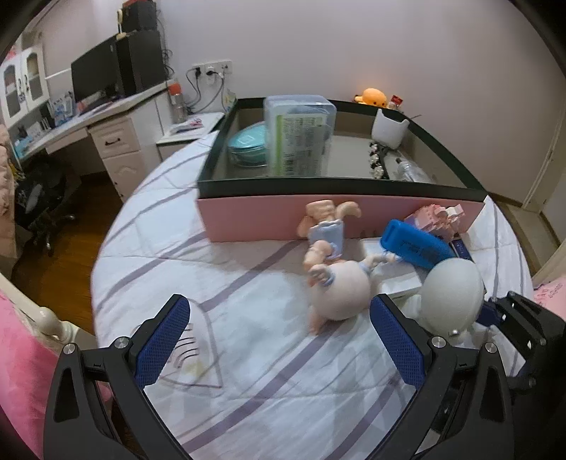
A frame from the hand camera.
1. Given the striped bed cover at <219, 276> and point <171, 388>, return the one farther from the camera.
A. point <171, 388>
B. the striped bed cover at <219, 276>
B
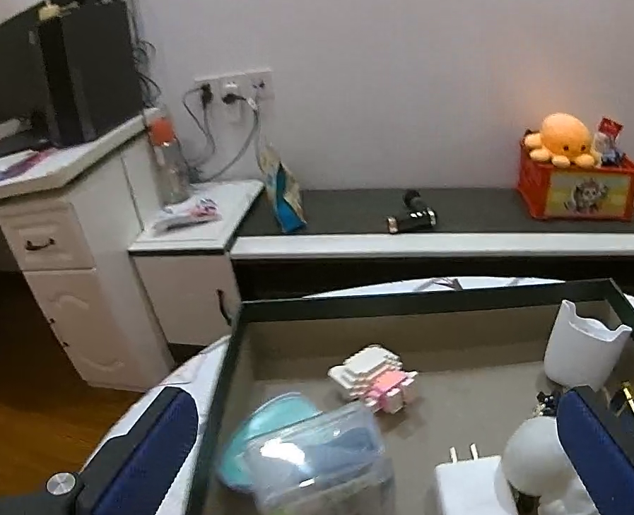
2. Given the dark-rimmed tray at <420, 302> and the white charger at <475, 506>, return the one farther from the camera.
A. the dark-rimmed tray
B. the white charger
A
